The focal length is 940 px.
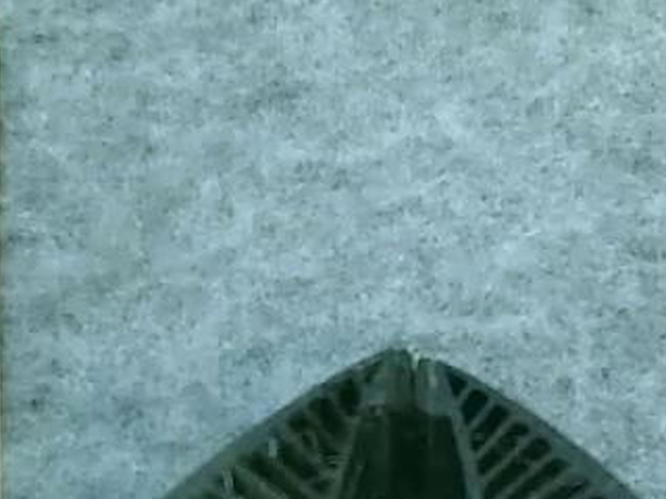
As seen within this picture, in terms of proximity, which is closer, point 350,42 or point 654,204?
point 654,204

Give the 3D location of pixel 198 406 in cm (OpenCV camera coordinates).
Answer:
(-2.2, 2.6, 16.1)

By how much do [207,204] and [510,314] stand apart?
5.8 cm

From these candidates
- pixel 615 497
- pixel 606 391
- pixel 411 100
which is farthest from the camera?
pixel 411 100

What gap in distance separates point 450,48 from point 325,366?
6.4 centimetres

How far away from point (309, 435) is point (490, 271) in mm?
58

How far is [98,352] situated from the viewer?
6.63 inches

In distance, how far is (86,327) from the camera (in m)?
0.170

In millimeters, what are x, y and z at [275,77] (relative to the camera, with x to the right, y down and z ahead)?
(-11, -32, 179)

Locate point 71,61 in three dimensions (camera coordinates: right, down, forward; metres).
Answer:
(-0.050, -0.036, 0.189)

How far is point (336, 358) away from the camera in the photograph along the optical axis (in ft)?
0.518

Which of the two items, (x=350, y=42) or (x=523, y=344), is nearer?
(x=523, y=344)

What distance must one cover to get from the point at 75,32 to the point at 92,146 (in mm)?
26

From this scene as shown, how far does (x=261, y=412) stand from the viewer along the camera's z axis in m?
0.158

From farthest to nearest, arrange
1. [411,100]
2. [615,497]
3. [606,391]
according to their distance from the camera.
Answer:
1. [411,100]
2. [606,391]
3. [615,497]

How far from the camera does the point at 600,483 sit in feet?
0.318

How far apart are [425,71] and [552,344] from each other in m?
0.057

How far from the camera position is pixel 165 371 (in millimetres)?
164

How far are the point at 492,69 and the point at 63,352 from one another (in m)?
0.090

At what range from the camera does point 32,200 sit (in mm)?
181

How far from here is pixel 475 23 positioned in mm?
175

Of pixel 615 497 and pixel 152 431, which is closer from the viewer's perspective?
pixel 615 497

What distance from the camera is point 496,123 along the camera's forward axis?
0.168 m
